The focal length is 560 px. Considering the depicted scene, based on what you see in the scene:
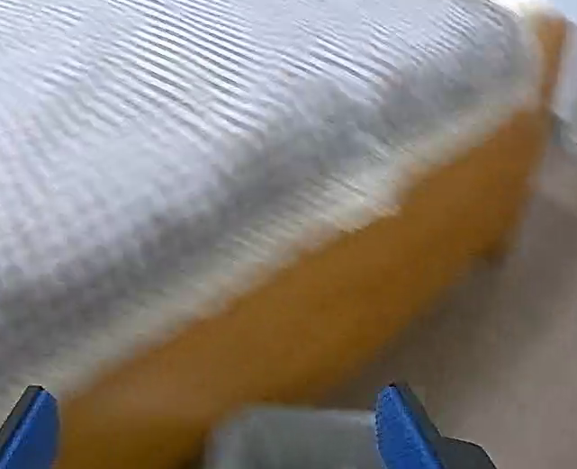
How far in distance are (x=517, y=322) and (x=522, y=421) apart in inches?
7.27

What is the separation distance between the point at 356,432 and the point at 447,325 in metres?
0.372

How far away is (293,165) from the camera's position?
1.261 ft

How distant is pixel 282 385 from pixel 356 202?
0.782 feet

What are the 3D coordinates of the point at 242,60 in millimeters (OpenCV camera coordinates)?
(-36, -144, 445)

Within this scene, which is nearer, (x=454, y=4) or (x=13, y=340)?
(x=13, y=340)

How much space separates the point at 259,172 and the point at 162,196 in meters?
0.071

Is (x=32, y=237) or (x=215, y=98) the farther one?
(x=215, y=98)

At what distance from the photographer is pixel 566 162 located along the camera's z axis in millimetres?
1185

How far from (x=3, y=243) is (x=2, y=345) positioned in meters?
0.058

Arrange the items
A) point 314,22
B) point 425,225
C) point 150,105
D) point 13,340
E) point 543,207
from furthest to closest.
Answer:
point 543,207 > point 425,225 > point 314,22 > point 150,105 > point 13,340

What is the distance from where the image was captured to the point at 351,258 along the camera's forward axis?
19.91 inches

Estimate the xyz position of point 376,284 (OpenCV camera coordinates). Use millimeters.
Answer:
(95, 53, 587)

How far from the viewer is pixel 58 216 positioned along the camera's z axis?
30.0 centimetres

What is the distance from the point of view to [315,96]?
1.314 ft

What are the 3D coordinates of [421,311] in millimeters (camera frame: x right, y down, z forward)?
(193, 108, 778)

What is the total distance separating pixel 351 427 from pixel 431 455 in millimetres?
444

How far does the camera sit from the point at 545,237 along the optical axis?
0.990 metres

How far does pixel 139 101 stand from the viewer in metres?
0.397

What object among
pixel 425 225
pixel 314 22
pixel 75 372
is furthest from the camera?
pixel 425 225

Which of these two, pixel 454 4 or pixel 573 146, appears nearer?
pixel 454 4

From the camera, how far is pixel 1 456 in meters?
0.081

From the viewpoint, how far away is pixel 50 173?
327 mm
